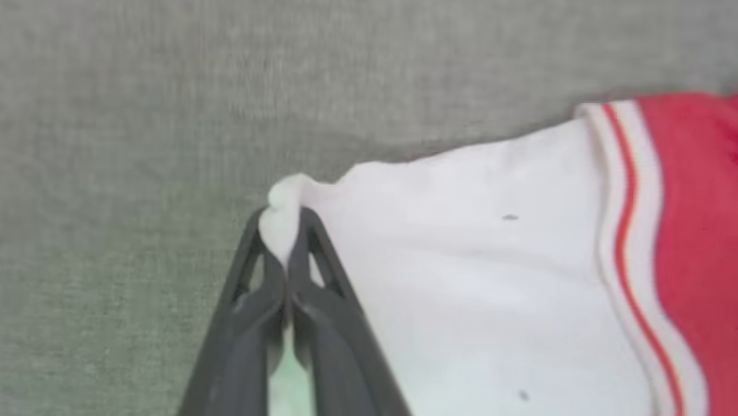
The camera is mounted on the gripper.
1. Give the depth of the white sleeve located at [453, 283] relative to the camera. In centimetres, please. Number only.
14.1
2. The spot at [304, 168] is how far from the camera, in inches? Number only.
5.9
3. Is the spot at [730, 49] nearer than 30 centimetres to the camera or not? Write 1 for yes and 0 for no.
1
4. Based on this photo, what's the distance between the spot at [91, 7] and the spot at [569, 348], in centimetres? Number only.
16.9
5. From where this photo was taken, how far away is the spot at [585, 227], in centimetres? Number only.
15.7
